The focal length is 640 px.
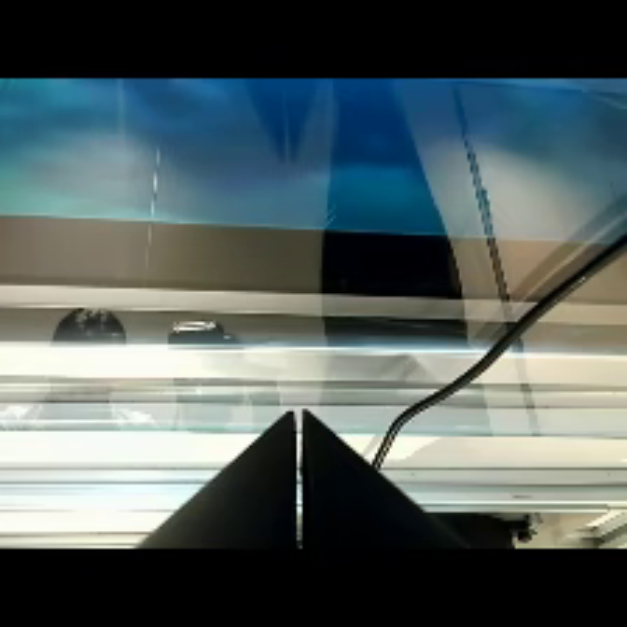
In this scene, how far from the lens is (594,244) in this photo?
412mm

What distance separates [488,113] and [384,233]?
10.6cm

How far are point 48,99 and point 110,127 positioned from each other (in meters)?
0.036

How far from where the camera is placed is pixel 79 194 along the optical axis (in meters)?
0.371

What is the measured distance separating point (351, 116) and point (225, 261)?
0.118 metres

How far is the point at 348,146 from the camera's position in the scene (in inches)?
15.33

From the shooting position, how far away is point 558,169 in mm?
412

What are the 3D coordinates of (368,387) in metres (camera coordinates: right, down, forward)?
(0.066, 0.027, 0.441)

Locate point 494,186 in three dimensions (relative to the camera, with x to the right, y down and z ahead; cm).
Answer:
(13.9, -10.2, 40.3)

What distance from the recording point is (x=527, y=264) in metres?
0.407

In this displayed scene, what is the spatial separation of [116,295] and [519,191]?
259 mm

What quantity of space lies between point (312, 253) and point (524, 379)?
0.601 ft

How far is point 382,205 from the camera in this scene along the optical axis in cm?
39.2

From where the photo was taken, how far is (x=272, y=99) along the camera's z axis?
1.220 ft

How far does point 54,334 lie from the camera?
0.382m

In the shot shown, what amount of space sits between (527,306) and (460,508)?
23.5 centimetres

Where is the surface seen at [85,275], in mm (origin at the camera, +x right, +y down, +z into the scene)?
(-109, -42, 374)

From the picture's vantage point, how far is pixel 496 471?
1.731ft
